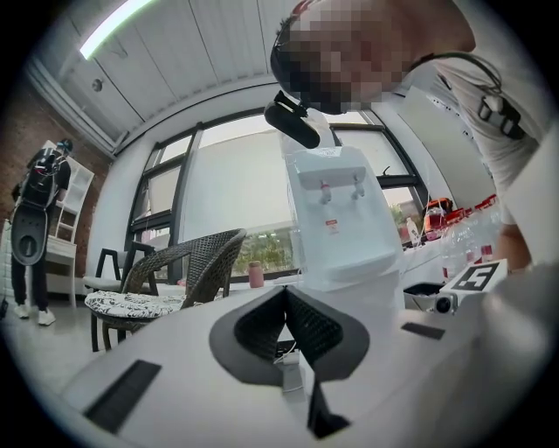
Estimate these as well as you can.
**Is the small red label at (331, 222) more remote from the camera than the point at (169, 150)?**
Nope.

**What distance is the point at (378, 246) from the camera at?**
0.334 m.

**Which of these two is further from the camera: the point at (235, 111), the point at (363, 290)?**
The point at (235, 111).

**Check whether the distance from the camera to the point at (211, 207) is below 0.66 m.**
Nope.

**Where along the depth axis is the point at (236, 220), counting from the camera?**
1.104 m.

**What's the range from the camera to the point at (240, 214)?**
1.117 m.

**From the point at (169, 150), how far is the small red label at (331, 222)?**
2.577 m.

